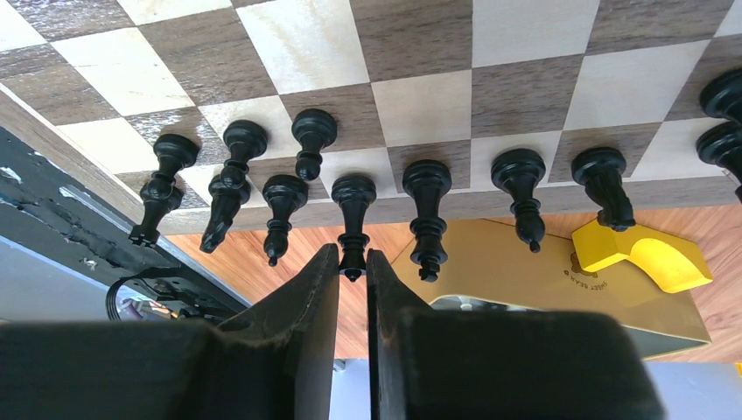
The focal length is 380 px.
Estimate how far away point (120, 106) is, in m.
0.131
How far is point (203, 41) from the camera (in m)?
0.108
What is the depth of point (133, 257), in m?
0.302
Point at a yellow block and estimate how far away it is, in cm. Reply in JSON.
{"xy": [663, 254], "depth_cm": 22.1}
